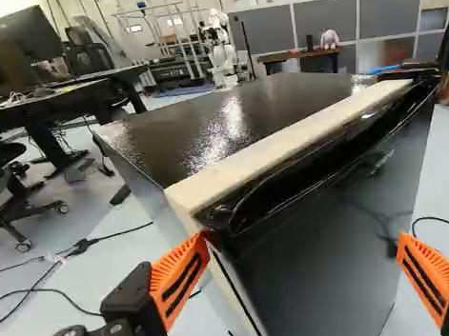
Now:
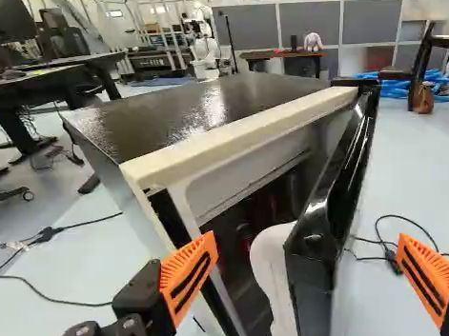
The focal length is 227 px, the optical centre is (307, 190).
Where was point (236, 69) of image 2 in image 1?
[254, 73]
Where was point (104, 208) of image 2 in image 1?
[135, 218]
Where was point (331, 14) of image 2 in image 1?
[347, 10]
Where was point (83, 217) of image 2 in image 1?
[116, 228]
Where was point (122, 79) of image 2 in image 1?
[145, 91]
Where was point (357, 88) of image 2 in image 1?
[411, 81]
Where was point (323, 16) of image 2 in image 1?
[339, 12]
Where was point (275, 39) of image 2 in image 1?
[290, 40]
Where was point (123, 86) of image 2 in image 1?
[147, 97]
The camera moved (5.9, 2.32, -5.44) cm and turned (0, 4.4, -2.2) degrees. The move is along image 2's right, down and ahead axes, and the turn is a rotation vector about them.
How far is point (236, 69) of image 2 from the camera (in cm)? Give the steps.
Match in image 1: (254, 73)
Lens distortion: small
Without the rotation = (254, 73) rotated by (0, -4.4, 2.2) degrees = (240, 68)
Shift in x = 240 - 236 = 4 px, too small to triangulate
Depth ≈ 299.0 cm
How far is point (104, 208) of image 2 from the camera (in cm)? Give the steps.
Match in image 1: (135, 218)
Lens distortion: small
Without the rotation = (135, 218) rotated by (0, -4.4, 2.2) degrees = (105, 212)
Shift in y = 212 - 208 = 4 px, too small to triangulate
Depth ≈ 144.4 cm
